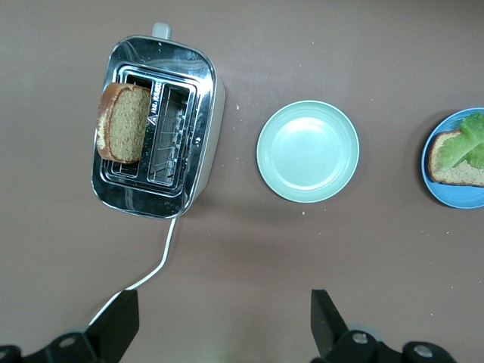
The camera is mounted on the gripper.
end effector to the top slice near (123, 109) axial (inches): 8.7
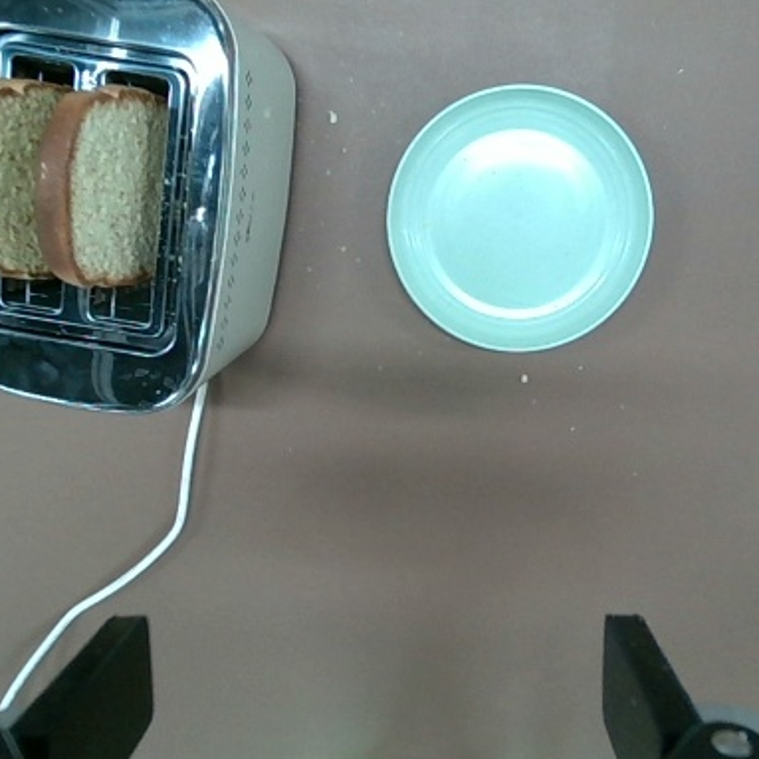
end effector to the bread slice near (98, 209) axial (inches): 9.5
